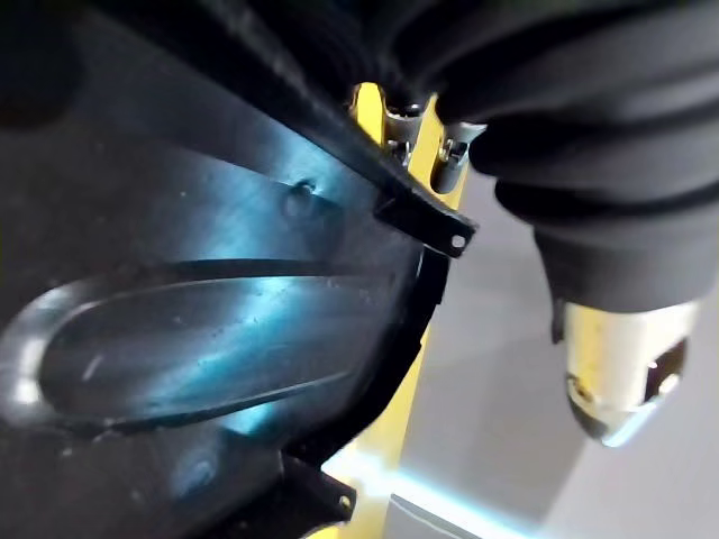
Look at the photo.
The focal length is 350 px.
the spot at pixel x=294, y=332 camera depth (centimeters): 12.0
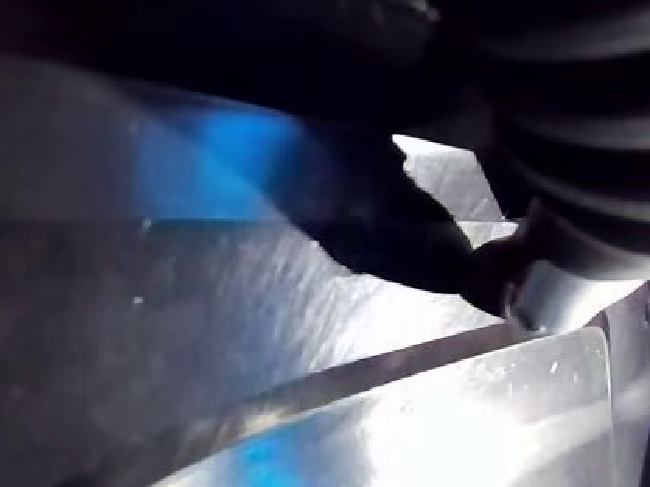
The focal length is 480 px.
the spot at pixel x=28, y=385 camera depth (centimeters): 7.1
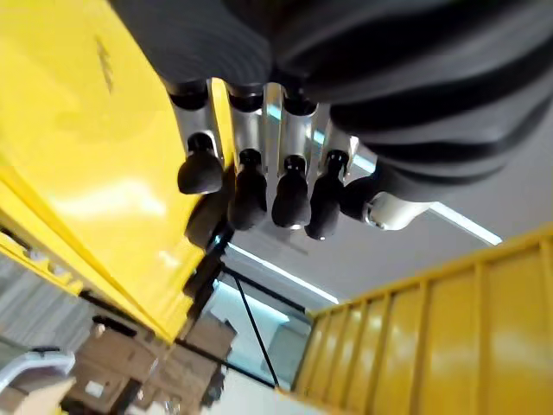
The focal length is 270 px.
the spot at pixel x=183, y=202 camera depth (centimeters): 41.1
